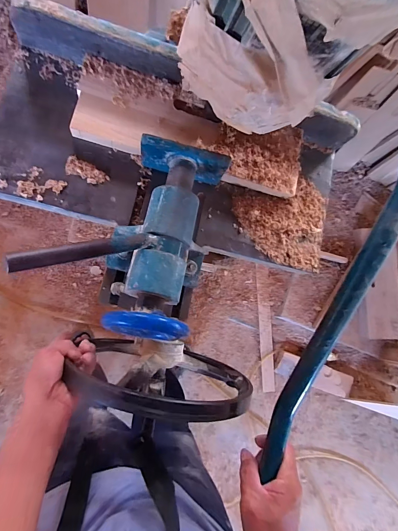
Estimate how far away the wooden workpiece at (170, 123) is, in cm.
44.6
